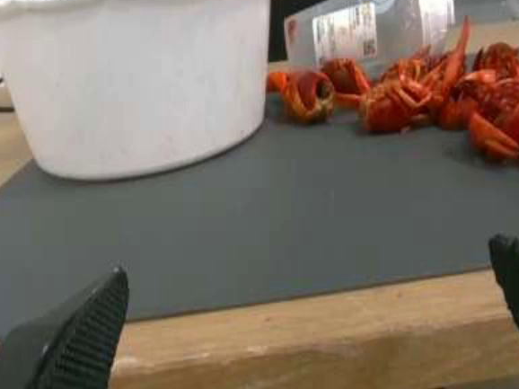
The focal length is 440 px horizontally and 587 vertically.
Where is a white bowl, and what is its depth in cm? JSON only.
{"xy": [133, 78], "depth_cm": 26.1}
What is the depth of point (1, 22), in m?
0.26
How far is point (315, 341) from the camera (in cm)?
14.4
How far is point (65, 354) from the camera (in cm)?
8.7
